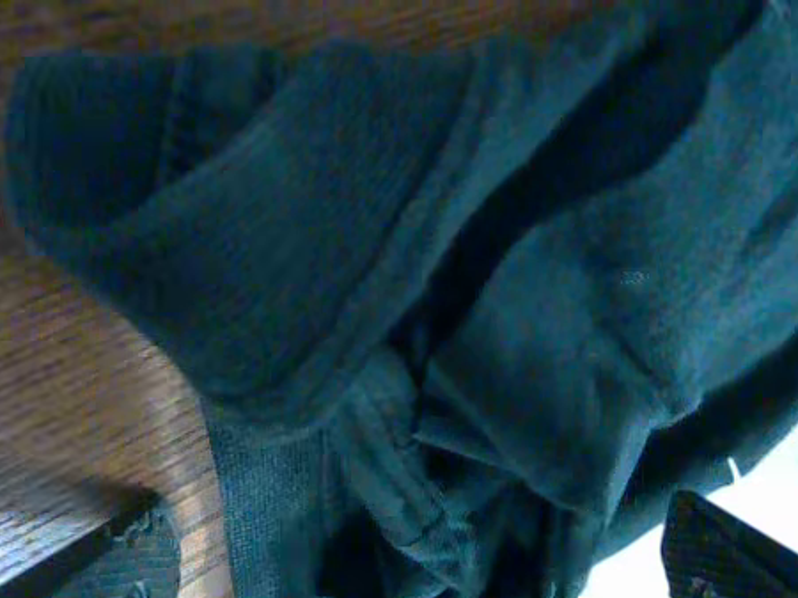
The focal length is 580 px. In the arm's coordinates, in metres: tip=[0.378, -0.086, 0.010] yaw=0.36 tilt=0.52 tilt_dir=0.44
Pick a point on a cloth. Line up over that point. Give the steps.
Cloth: pixel (511, 267)
Where the gripper would land: (417, 524)
Gap right in the picture: about 0.013 m
Gap up in the picture: about 0.043 m
Picture right, in the arm's axes = (cos(yaw), sin(yaw)) = (cos(0.36), sin(0.36)) = (0.936, 0.352)
Picture up, in the arm's axes = (-sin(yaw), cos(yaw)) = (-0.352, 0.936)
Move = gap right * picture right + gap up * picture up = 0.013 * (0.936, 0.352) + 0.043 * (-0.352, 0.936) = (-0.003, 0.045) m
Target = tip + move = (0.378, -0.086) + (-0.003, 0.045) = (0.375, -0.041) m
Length of the move = sqrt((-0.003)^2 + 0.045^2) = 0.045 m
Lined up already (within 0.02 m)? 0.045 >= 0.02, so no
